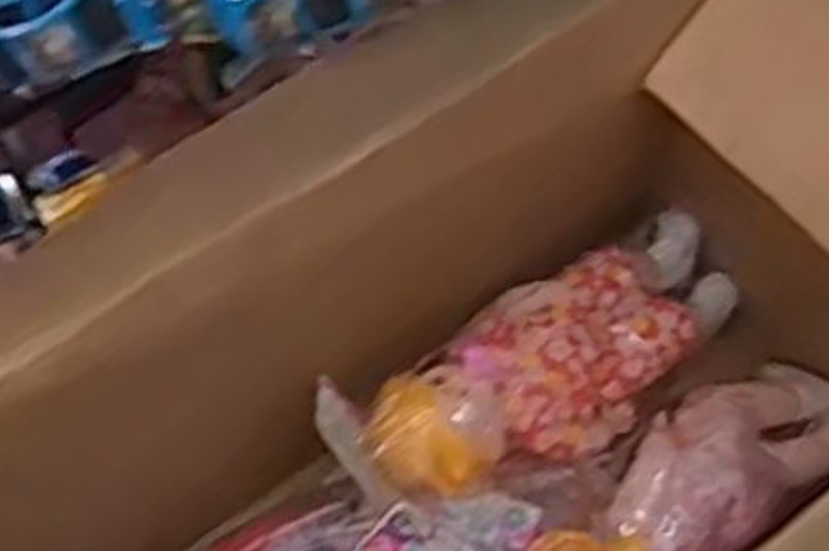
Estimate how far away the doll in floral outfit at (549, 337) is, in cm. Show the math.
Edges: (381, 479), (724, 275)
Real size ≈ 28.4 cm
Size in the image = √((724 − 381)² + (479 − 275)²) = 399 px
Focal length ≈ 1270 px
Depth = focal length × real size / size in the image = 1270 × 28.4 / 399 = 90.4 cm
